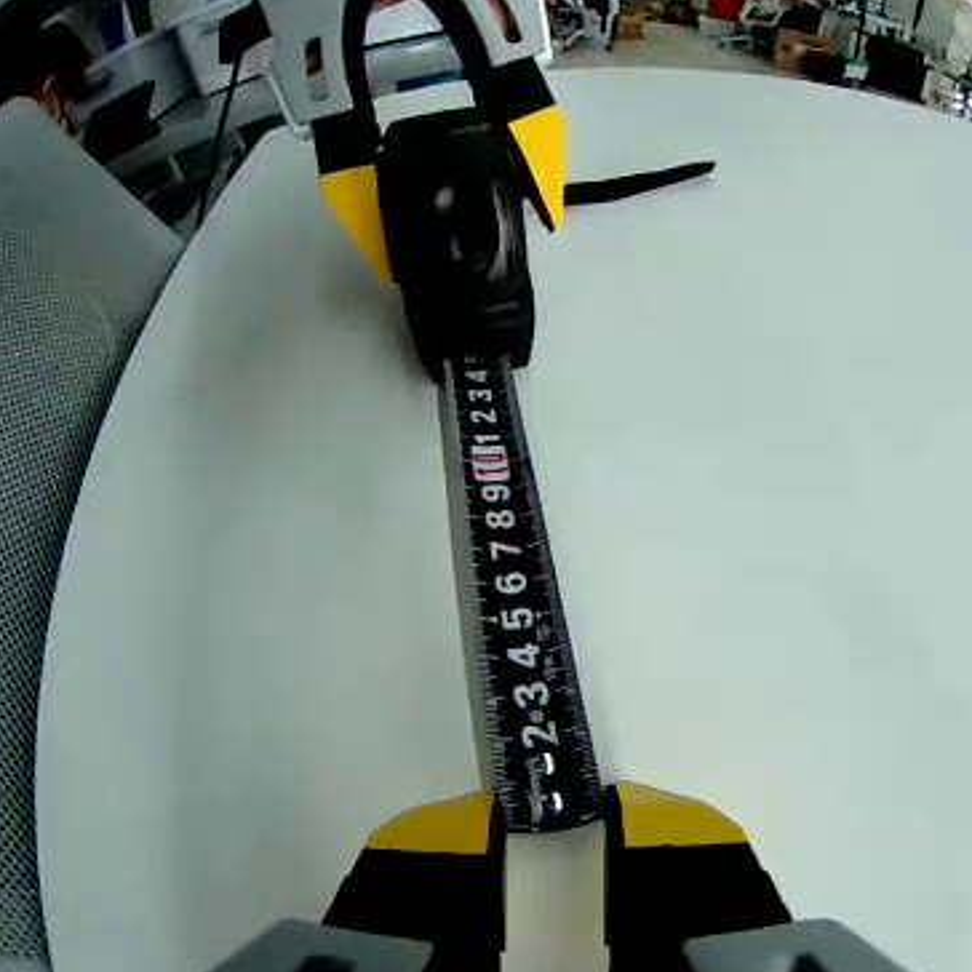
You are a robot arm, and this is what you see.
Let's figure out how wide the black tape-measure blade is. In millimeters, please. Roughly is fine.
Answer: 22 mm
